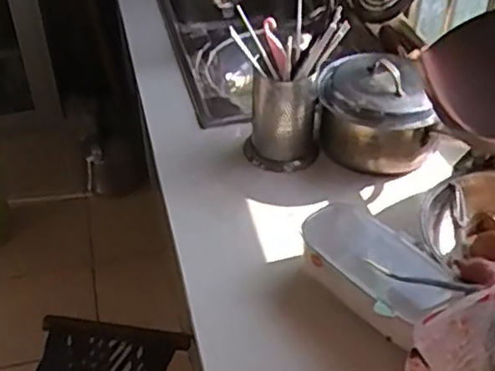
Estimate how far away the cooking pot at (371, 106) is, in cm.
101.7
